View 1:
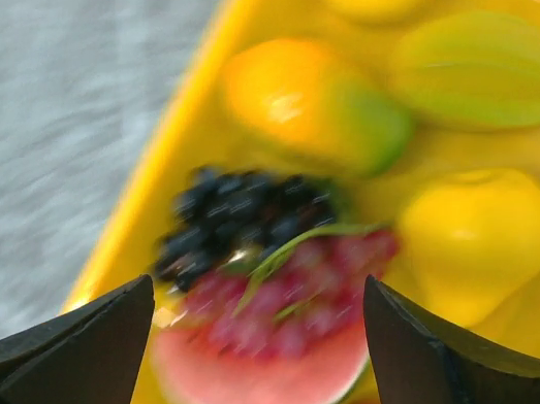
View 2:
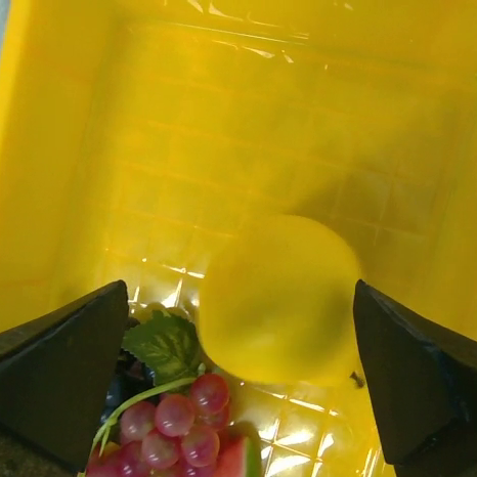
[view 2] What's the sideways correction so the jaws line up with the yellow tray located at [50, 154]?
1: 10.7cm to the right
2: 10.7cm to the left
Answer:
2: 10.7cm to the left
